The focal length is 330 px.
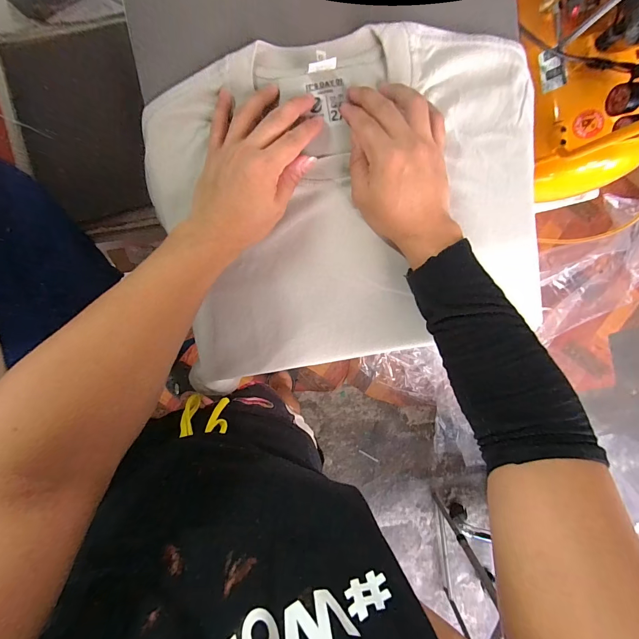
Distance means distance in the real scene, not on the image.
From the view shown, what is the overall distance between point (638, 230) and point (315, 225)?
4.831 feet

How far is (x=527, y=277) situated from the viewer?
36.8 centimetres

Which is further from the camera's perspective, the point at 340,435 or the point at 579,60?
the point at 340,435

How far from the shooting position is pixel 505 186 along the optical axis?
1.129 feet

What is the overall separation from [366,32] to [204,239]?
0.836 ft

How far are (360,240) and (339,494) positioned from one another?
0.25 meters

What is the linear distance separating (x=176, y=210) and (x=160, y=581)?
1.030 ft

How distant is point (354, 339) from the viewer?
0.38m

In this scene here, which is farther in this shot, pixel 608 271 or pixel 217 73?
pixel 608 271

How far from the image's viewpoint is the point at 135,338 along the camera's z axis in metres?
0.23

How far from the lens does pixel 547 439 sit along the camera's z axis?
0.847ft

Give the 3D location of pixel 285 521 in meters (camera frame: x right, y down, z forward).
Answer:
(-0.027, 0.162, 0.266)

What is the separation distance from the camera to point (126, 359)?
0.732 ft

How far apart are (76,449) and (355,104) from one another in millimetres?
349

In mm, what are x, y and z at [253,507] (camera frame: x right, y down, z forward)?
(-57, 164, 289)

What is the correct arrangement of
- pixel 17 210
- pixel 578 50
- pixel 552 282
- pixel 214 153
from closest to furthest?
pixel 214 153 < pixel 17 210 < pixel 578 50 < pixel 552 282

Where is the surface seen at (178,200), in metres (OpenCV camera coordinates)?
(-0.146, -0.124, 0.343)

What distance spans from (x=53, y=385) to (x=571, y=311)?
1587mm

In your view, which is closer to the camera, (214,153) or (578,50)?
(214,153)

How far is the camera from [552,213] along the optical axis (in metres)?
1.24

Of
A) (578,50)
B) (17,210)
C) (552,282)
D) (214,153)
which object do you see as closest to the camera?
(214,153)

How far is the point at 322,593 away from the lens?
7.60 inches

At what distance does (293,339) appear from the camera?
0.37 meters
